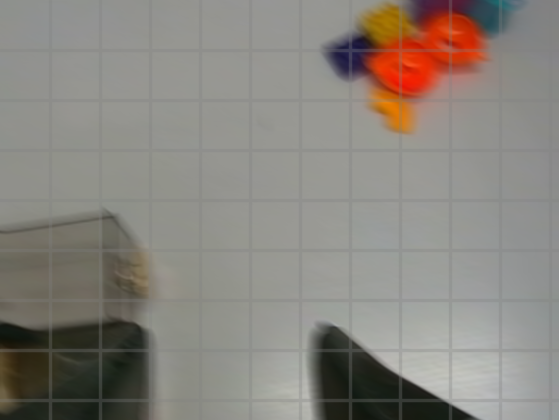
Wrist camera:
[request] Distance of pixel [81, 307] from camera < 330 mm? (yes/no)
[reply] no
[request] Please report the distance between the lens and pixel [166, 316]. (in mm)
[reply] about 434 mm
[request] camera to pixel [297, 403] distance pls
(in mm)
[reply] about 407 mm
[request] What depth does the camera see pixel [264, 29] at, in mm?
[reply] about 525 mm
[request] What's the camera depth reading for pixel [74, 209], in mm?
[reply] about 469 mm
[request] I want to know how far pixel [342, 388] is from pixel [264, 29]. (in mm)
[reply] about 463 mm
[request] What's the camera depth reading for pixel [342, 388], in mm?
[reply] about 104 mm
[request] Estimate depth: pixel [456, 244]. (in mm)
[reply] about 446 mm
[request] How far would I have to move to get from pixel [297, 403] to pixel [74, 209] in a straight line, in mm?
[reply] about 238 mm
